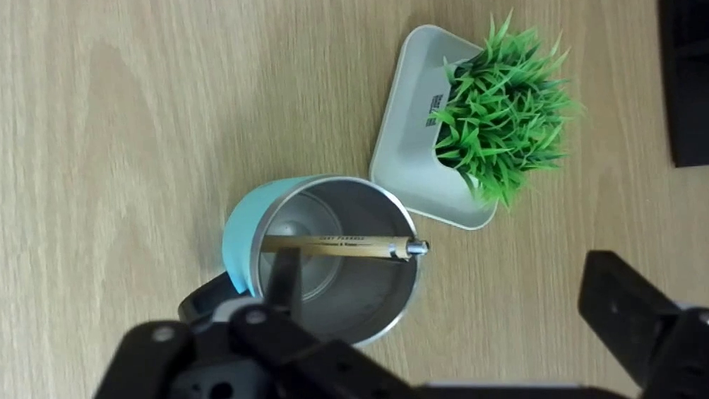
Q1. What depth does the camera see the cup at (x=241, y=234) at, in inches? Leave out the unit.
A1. 10.6

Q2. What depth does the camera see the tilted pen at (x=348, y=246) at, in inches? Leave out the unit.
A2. 11.0

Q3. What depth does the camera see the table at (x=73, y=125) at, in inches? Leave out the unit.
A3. 12.0

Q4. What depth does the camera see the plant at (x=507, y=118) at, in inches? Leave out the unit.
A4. 12.6

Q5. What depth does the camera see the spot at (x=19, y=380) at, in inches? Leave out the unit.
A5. 11.6

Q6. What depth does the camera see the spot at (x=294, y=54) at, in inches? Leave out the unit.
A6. 13.9

